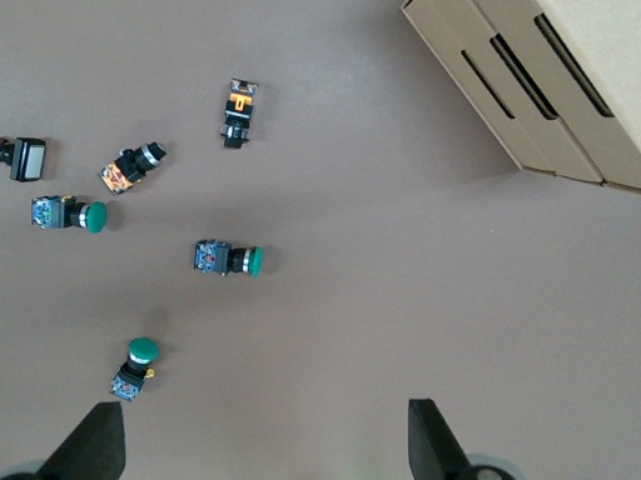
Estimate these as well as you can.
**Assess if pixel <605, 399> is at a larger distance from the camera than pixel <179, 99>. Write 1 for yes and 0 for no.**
1

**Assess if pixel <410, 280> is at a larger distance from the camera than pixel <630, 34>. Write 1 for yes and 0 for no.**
1

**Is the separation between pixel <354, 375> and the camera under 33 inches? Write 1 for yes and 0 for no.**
1

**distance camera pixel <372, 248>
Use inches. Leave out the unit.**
24.1

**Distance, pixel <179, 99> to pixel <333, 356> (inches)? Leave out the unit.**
14.9

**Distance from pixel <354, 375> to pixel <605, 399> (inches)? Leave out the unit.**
13.6

